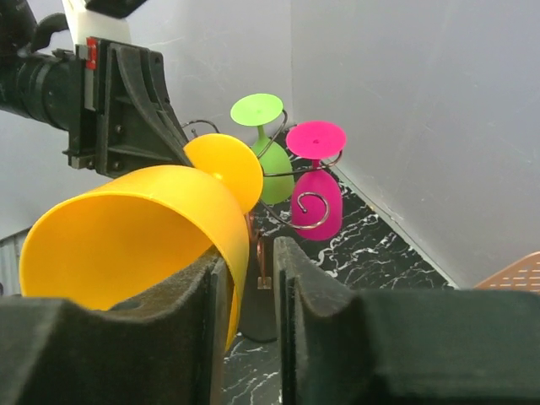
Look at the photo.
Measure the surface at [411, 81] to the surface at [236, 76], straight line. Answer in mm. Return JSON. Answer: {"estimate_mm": 411}
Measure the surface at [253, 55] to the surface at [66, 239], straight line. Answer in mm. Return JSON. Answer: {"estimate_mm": 741}
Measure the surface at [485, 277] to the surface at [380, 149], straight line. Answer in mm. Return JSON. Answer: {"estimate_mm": 314}
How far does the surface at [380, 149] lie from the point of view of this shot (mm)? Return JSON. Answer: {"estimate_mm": 708}
